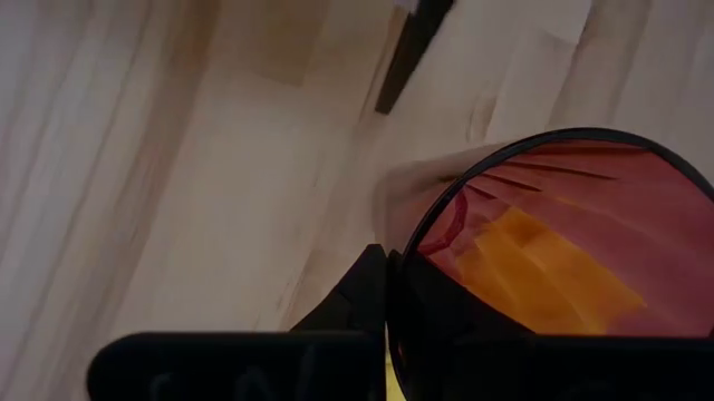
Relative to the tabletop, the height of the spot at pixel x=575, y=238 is 5.8 inches.
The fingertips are 6.2 inches off the tabletop.
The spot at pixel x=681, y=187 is 6.8 inches above the tabletop.
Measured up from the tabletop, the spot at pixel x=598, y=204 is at 6.0 inches.
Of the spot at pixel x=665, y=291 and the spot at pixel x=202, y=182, the spot at pixel x=202, y=182 is lower.
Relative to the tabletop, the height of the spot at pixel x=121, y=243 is 0.0 inches.
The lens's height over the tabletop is 10.4 inches.
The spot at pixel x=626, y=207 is 6.2 inches above the tabletop.
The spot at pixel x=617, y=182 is 6.2 inches above the tabletop.
